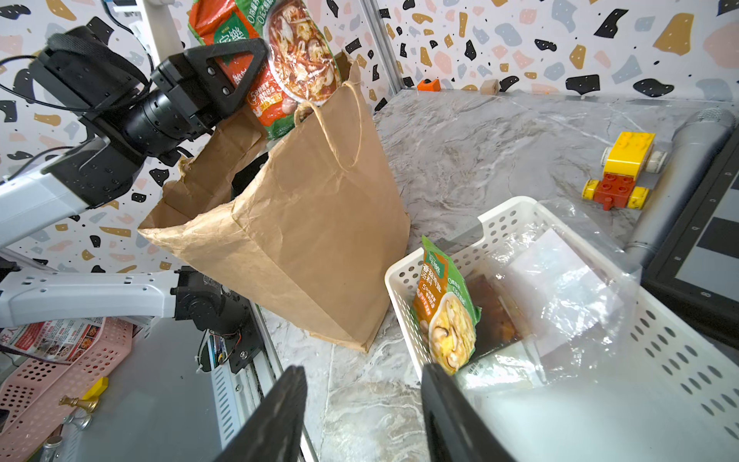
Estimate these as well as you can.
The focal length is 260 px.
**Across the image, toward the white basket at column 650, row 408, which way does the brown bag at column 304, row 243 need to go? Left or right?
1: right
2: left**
1: right

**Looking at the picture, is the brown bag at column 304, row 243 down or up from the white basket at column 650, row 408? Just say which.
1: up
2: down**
1: up

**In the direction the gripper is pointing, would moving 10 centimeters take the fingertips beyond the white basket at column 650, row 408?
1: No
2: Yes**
2: Yes

